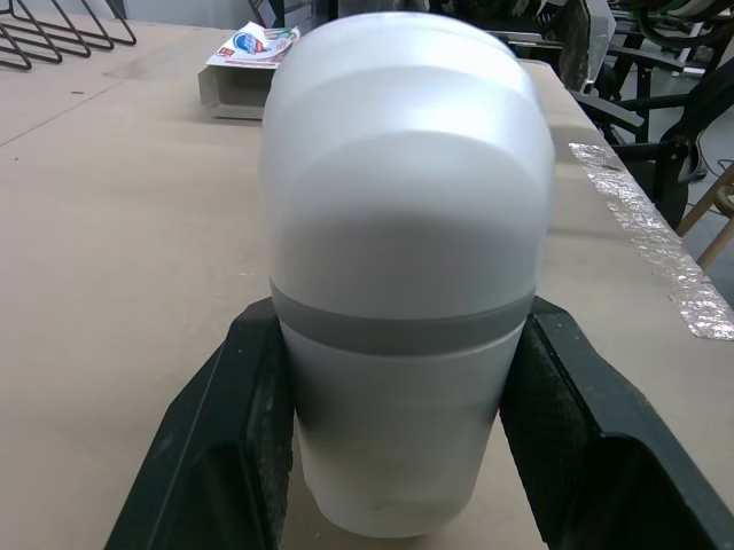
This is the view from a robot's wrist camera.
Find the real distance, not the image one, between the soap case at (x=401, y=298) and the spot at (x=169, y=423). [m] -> 0.037 metres.
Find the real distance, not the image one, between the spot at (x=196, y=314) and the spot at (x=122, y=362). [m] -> 0.031 metres.
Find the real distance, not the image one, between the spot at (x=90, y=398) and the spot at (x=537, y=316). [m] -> 0.136 metres.
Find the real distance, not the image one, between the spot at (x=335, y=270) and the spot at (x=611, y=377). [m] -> 0.042 metres.
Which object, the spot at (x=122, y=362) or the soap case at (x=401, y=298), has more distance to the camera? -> The spot at (x=122, y=362).
